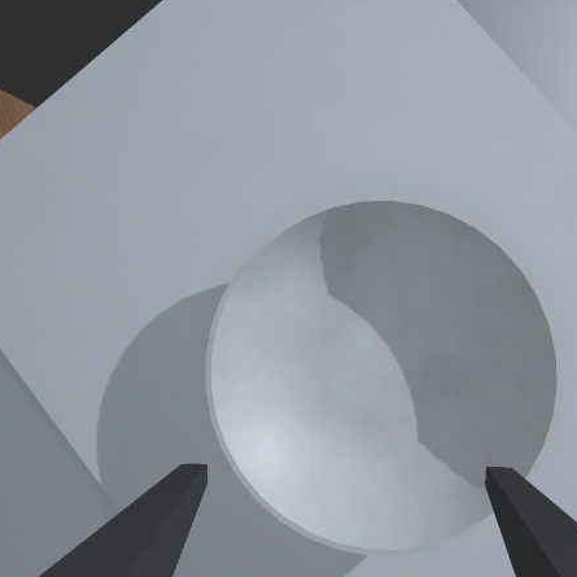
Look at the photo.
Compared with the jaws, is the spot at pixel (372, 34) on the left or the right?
right
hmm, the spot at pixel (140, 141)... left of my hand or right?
left
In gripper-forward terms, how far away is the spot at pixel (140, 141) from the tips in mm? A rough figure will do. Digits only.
191
